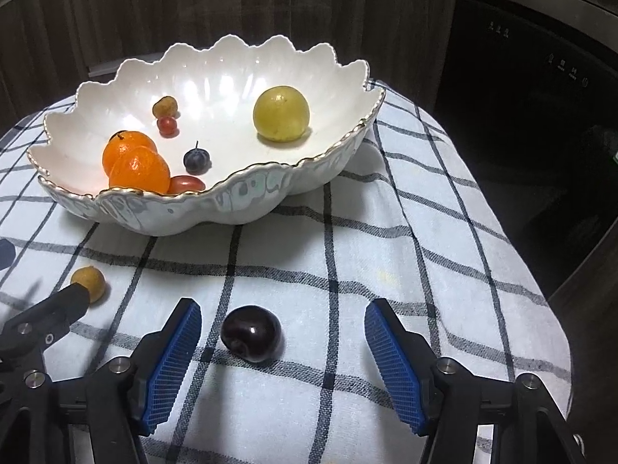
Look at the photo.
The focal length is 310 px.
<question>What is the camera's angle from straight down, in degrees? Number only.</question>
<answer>42</answer>
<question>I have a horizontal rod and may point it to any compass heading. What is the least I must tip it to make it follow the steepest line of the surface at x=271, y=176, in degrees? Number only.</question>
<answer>73</answer>
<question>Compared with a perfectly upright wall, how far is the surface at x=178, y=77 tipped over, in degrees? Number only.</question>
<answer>40</answer>
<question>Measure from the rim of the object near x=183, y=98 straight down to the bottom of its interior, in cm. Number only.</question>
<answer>6.2</answer>
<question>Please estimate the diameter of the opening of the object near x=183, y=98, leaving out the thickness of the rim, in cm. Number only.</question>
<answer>27.5</answer>
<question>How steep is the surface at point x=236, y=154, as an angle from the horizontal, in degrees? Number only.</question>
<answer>2</answer>
